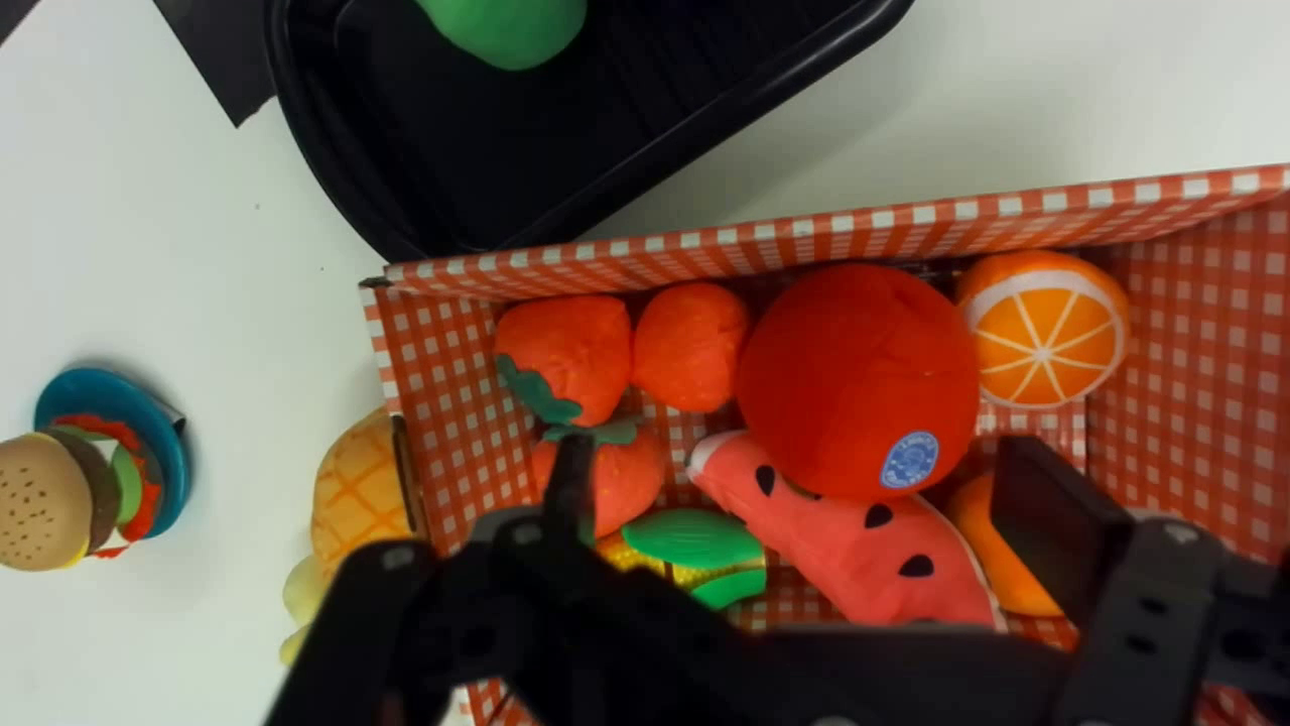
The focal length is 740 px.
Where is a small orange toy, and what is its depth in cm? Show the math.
Pixel: (691, 329)
Opposite edges: (673, 406), (702, 283)
Apparent size = √((702 − 673)² + (406 − 283)²) = 126 px
Actual size ≈ 4.6 cm
Distance from the camera = focal length × actual size / apparent size = 740 × 4.6 / 126 = 27.0 cm
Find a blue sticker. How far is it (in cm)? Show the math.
Pixel: (911, 457)
Opposite edges: (885, 487), (935, 437)
Apparent size = √((935 − 885)² + (487 − 437)²) = 71 px
Actual size ≈ 2.1 cm
Distance from the camera = focal length × actual size / apparent size = 740 × 2.1 / 71 = 21.9 cm
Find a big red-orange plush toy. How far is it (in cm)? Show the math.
Pixel: (858, 394)
Opposite edges: (740, 363), (978, 401)
Apparent size = √((978 − 740)² + (401 − 363)²) = 241 px
Actual size ≈ 7.5 cm
Distance from the camera = focal length × actual size / apparent size = 740 × 7.5 / 241 = 23.0 cm
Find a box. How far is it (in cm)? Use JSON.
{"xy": [1175, 435], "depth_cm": 23.6}
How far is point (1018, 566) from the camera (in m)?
0.257
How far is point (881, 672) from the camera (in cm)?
8.8
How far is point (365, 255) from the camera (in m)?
0.348
